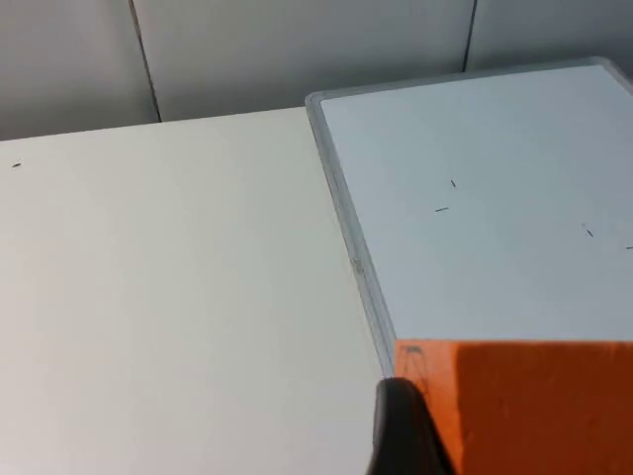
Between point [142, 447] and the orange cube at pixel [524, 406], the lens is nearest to the orange cube at pixel [524, 406].
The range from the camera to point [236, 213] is 62 cm.
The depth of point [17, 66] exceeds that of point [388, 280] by 18 cm.
